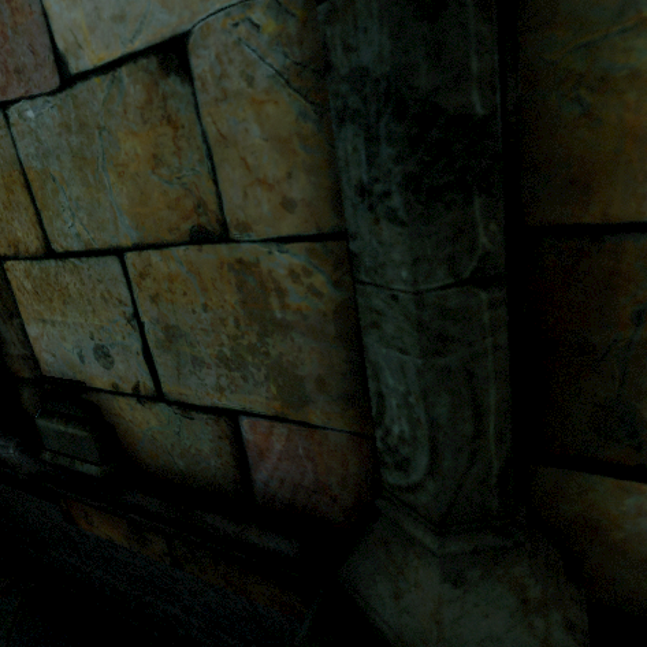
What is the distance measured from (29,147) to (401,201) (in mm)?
917

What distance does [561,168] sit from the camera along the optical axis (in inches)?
21.9

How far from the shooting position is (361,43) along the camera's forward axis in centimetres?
45

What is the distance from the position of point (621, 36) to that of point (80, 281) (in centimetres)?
111

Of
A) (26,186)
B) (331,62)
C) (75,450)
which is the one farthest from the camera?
(75,450)

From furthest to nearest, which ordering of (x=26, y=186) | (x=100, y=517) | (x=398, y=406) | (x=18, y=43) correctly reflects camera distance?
1. (x=100, y=517)
2. (x=26, y=186)
3. (x=18, y=43)
4. (x=398, y=406)

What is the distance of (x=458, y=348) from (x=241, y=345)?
0.48 metres

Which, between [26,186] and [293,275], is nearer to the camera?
[293,275]

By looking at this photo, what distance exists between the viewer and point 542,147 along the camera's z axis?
1.82 ft

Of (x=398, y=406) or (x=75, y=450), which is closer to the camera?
(x=398, y=406)

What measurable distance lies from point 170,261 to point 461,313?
61cm

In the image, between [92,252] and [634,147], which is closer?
[634,147]

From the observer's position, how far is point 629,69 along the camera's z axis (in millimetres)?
491

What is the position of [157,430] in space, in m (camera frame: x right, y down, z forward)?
(-0.44, 0.27, 1.14)

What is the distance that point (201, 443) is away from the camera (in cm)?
109

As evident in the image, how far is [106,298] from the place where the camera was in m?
1.02

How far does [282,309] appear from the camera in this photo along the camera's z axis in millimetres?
822

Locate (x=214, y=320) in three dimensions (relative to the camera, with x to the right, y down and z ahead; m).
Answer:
(-0.23, -0.01, 0.90)

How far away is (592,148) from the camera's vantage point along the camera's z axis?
0.54 m

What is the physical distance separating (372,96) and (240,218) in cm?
38

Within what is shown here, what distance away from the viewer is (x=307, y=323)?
812 millimetres

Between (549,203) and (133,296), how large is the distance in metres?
0.84

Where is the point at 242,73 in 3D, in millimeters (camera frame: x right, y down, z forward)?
(-131, -404, 658)
